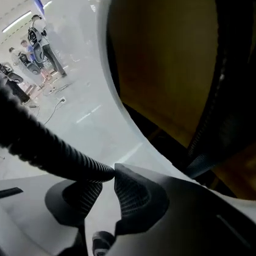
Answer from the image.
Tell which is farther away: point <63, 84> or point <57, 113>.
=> That's point <63, 84>.
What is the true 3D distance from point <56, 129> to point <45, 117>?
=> 0.441m or so.
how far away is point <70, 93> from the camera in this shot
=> It's about 1.080m away.
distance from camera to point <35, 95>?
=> I'd say 1.655m.
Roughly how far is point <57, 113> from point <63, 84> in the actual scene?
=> It comes to 0.979m.
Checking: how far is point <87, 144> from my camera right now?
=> Depth: 0.582m.
